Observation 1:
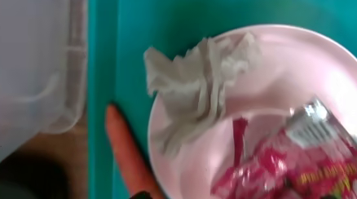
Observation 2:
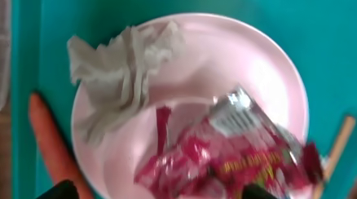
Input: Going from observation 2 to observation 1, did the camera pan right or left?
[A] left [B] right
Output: A
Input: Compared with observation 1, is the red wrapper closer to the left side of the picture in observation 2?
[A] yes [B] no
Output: A
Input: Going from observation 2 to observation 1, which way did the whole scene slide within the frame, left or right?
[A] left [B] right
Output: B
